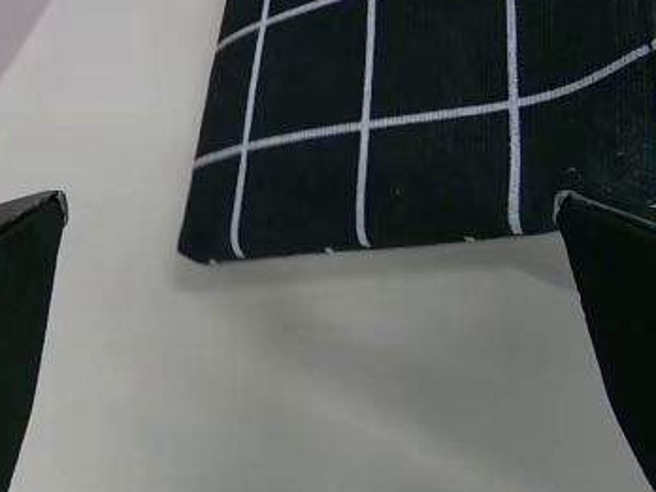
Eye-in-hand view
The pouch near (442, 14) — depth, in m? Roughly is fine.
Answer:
0.19 m
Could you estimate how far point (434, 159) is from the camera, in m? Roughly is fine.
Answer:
0.17 m
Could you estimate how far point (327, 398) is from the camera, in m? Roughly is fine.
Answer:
0.17 m
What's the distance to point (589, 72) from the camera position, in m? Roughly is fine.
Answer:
0.16 m
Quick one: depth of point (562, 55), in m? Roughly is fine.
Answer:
0.17 m
